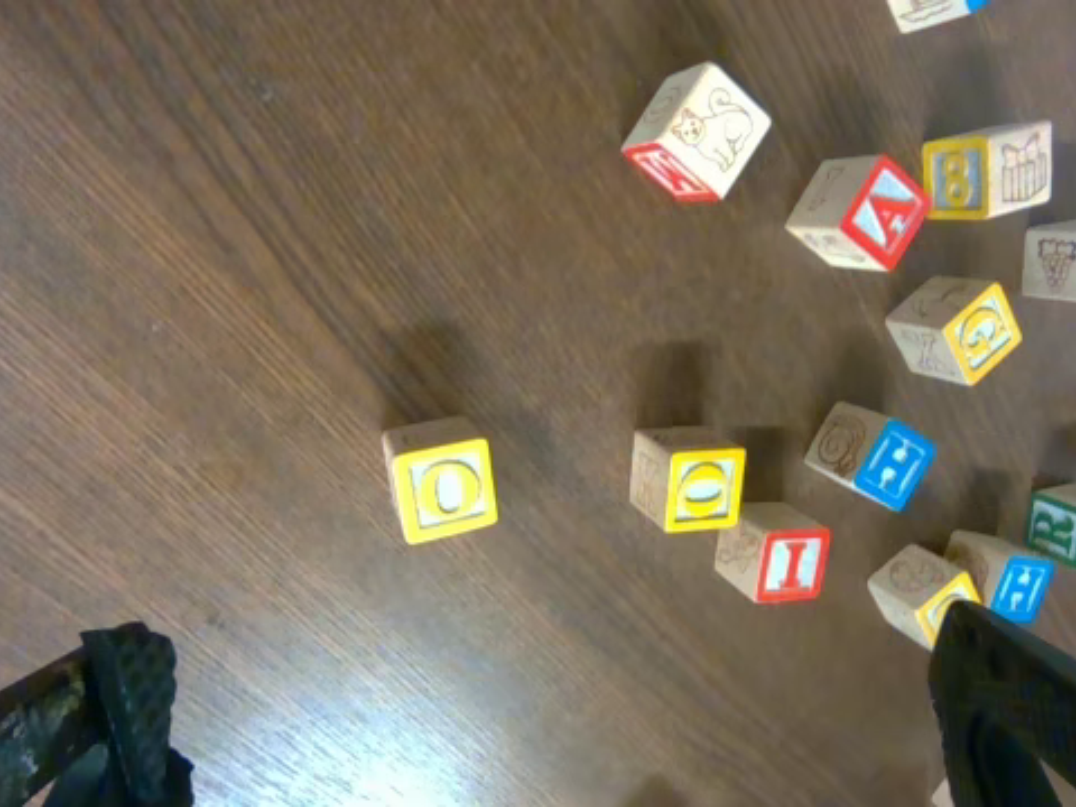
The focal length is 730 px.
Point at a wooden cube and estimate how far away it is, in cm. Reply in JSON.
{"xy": [700, 131], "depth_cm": 22.8}
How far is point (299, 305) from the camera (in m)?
0.234
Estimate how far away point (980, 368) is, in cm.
28.6
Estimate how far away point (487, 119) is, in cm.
23.8
